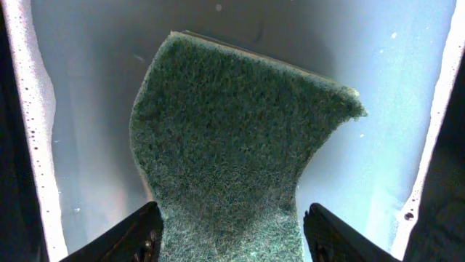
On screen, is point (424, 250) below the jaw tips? yes
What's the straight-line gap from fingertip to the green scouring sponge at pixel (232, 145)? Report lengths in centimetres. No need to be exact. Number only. 3
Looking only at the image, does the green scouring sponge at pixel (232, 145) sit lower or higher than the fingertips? higher
